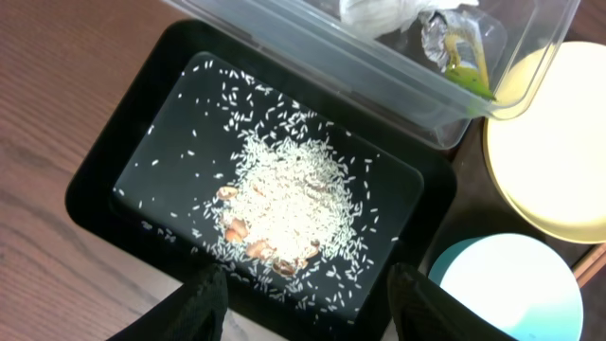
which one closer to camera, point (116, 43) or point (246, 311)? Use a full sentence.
Of point (116, 43) and point (246, 311), the shallower in depth is point (246, 311).
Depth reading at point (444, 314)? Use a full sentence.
The photo places point (444, 314) at a depth of 0.061m.
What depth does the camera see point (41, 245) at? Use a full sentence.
In this image, the depth of point (41, 245) is roughly 0.270m.
